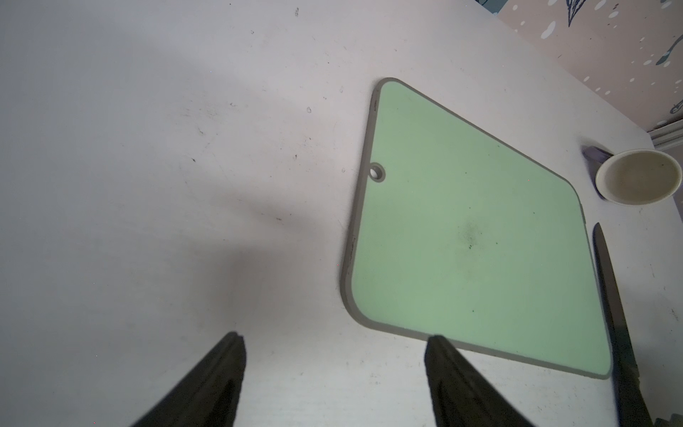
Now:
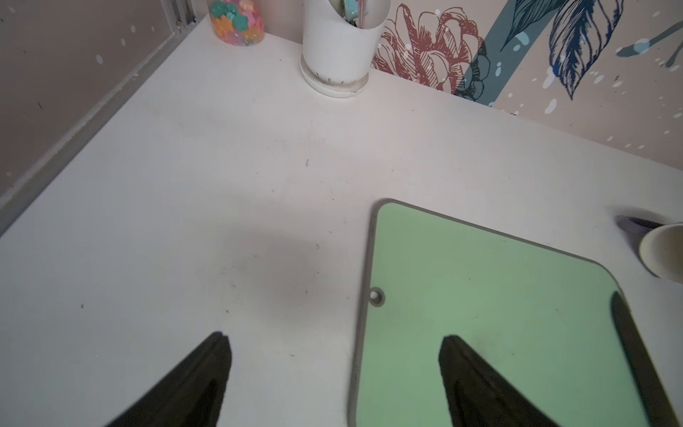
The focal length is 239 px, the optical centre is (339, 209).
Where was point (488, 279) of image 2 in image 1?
[481, 176]
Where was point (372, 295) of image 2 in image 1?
[372, 173]
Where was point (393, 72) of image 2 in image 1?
out of view
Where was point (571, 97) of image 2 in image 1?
[569, 22]
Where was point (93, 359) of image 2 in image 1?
out of view
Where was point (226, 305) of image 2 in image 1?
[192, 154]
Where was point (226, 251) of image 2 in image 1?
[188, 90]
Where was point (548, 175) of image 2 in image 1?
[536, 97]
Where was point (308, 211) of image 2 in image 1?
[299, 69]
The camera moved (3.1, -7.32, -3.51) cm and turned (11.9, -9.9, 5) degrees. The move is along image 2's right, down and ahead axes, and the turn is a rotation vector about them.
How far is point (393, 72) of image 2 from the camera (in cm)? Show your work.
Match in image 1: out of view, so can't triangulate
Estimated depth ≈ 49.0 cm
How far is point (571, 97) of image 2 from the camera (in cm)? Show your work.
Match in image 1: (569, 22)
Lens distortion: small, but non-square pixels can throw off triangulation
Estimated depth ≈ 47.3 cm
